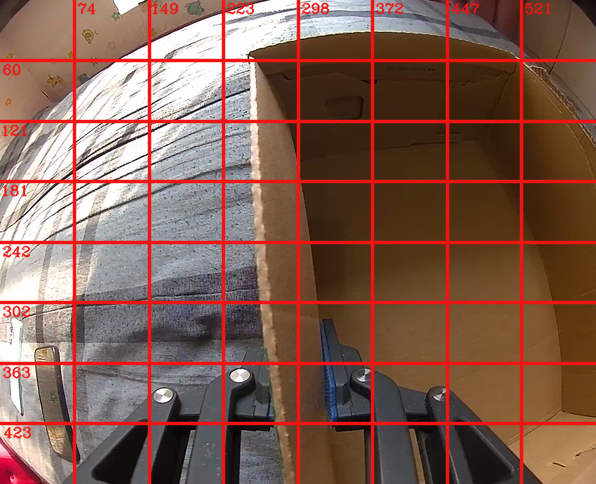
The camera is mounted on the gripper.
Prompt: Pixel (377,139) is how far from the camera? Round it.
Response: 20 cm

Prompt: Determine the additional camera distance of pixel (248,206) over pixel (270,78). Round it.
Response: 8 cm

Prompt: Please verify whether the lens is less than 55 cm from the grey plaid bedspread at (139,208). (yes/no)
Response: Yes

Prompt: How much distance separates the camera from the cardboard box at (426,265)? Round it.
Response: 16 cm

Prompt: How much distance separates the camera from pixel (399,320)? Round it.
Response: 15 cm

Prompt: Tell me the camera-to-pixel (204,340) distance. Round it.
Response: 17 cm

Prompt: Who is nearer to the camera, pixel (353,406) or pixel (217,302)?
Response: Pixel (353,406)

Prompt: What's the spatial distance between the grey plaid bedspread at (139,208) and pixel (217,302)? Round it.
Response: 15 cm

